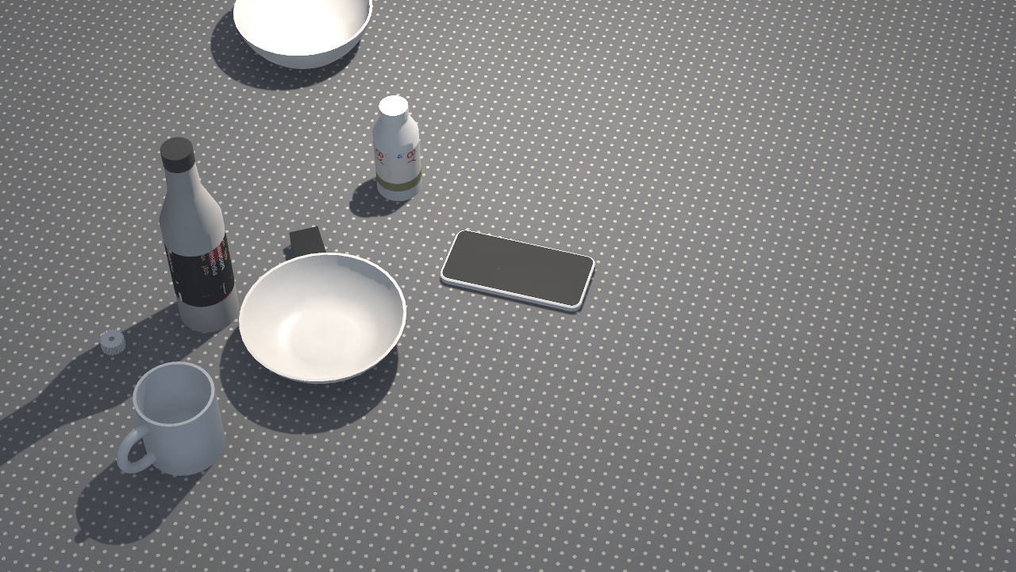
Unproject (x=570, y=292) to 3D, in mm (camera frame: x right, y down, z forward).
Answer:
(63, 7, 1833)

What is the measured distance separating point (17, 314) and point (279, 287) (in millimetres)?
269

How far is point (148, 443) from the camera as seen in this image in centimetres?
167.9

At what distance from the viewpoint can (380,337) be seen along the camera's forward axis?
1792 mm

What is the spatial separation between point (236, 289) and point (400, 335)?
0.665 feet

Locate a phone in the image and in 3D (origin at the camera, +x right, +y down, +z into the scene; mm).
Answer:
[518,270], at (11, -16, 1853)

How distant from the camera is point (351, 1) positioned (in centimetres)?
209.5

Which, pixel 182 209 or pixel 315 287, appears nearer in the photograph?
pixel 182 209

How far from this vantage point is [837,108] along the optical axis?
6.617 feet

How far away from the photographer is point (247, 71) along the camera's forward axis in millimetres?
2063

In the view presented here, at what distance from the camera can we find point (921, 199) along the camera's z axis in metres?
1.926

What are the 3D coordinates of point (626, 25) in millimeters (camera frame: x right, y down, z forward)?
(139, -304, 2110)

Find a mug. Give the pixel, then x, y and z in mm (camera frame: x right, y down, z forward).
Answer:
(175, 404), at (-320, 114, 1732)

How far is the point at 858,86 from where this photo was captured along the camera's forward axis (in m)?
2.040

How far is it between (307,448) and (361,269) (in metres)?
0.205

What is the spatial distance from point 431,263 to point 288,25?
1.337 ft

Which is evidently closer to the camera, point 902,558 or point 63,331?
point 902,558

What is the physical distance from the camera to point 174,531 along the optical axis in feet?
5.444
